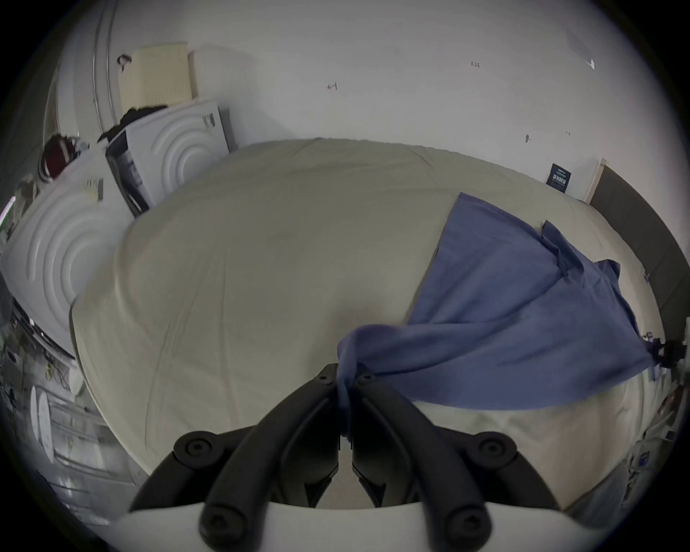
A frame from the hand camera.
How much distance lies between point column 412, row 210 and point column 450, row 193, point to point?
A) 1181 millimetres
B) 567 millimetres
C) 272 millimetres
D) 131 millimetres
D)
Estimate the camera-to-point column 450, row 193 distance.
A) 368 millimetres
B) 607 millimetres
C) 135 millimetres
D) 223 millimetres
A)
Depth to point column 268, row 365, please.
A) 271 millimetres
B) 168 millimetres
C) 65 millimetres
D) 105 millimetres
B)
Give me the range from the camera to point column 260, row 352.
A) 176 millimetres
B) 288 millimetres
A)
